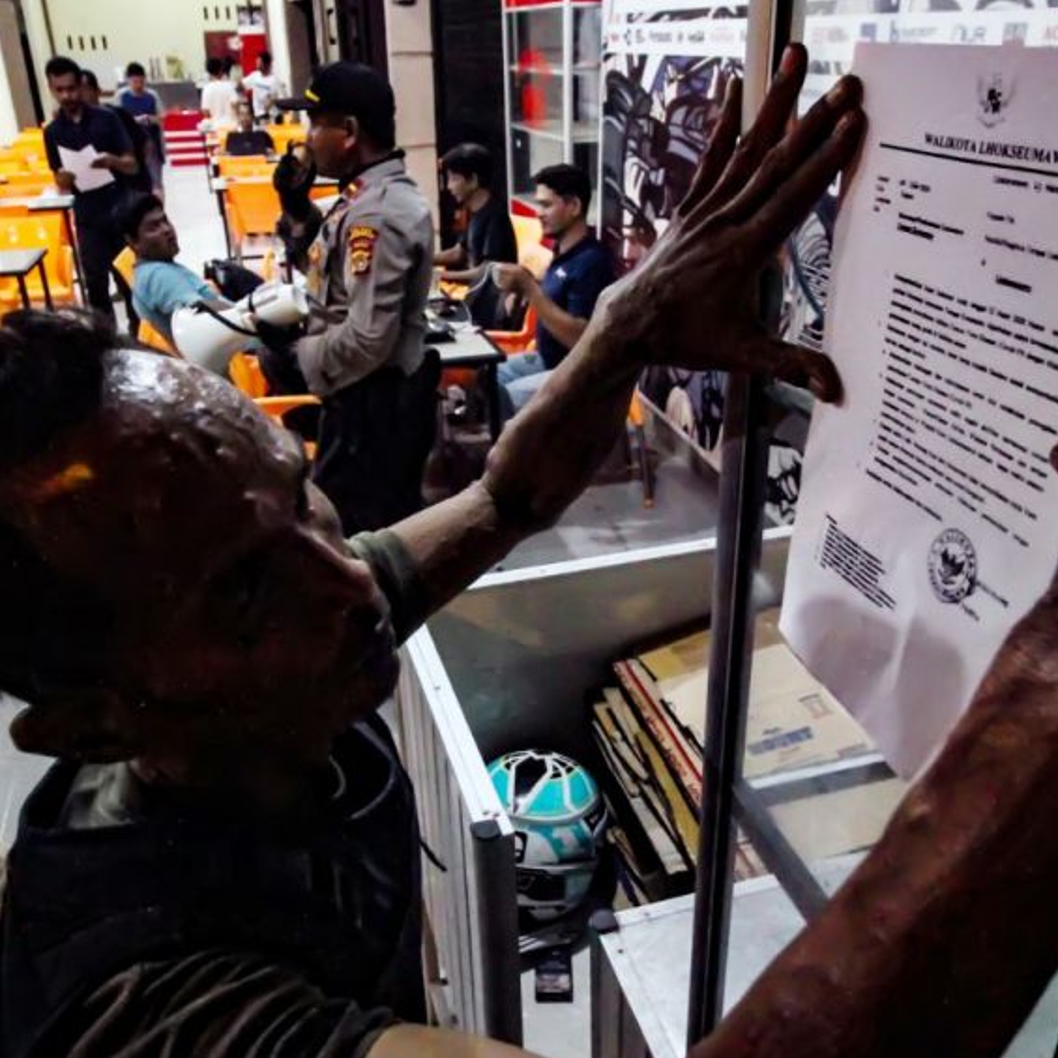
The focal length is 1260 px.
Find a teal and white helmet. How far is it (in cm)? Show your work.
Location: (551, 830)
Endpoints: (540, 753), (562, 912)
Apparent span = sqrt((562 - 540)^2 + (912 - 753)^2) = 161 px
True span: about 20.2 cm
Depth = focal length * true span / apparent span = 1260 * 20.2 / 161 = 158.1 cm
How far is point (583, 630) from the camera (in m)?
1.615
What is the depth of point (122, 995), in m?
0.637
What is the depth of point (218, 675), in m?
0.697
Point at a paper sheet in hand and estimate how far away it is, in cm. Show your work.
Location: (976, 356)
Endpoints: (867, 733), (1057, 53)
Apparent span = sqrt((1057 - 867)^2 + (733 - 53)^2) = 706 px
True span: about 34.2 cm
Depth = focal length * true span / apparent span = 1260 * 34.2 / 706 = 61.0 cm
